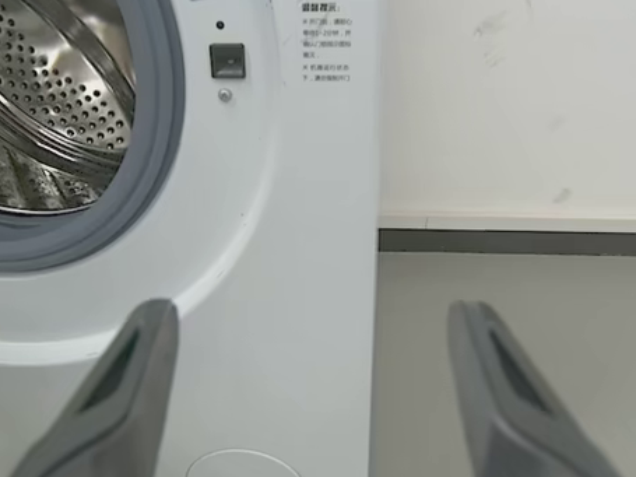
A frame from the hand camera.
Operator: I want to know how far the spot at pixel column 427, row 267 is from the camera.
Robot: About 114.0 cm from the camera.
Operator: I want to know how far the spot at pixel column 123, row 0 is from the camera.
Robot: About 43.2 cm from the camera.
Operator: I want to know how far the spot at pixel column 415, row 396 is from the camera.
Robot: About 87.4 cm from the camera.
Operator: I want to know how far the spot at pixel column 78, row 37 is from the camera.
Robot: About 82.7 cm from the camera.
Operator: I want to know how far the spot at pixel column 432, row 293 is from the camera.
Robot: About 107.7 cm from the camera.
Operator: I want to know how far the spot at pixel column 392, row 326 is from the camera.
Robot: About 100.1 cm from the camera.
